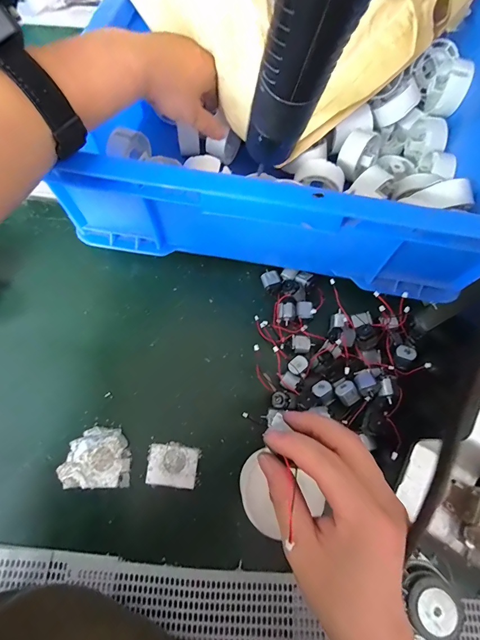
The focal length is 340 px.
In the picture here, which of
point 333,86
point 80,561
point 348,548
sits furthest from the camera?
point 333,86

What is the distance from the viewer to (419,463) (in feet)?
0.861

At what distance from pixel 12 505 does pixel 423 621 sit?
14.26 inches

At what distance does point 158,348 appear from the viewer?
0.369m

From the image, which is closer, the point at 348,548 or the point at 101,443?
the point at 348,548

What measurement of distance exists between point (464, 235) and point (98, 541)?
399 millimetres

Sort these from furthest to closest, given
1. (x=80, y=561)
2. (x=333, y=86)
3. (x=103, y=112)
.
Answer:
(x=333, y=86) > (x=80, y=561) > (x=103, y=112)

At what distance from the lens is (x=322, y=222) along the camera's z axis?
10.44 inches

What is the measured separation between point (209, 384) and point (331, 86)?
1.140 ft

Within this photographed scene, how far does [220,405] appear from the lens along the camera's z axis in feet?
1.156

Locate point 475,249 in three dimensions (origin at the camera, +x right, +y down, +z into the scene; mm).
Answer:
(184, -55, 270)

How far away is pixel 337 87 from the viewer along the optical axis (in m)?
0.372

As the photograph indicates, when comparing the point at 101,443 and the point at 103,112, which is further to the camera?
the point at 101,443

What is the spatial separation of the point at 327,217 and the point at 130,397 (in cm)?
25.5

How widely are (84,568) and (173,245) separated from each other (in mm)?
311

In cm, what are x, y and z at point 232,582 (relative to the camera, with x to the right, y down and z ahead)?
(-0.6, 23.0, 30.3)

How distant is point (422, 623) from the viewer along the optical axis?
273 millimetres

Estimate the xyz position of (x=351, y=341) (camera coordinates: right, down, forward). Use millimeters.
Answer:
(112, 22, 345)

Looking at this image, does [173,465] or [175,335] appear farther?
[175,335]

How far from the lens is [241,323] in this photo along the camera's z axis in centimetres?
38.0

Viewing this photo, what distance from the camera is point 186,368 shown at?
0.365m

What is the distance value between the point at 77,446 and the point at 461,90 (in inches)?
21.41

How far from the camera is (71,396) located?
35.1cm
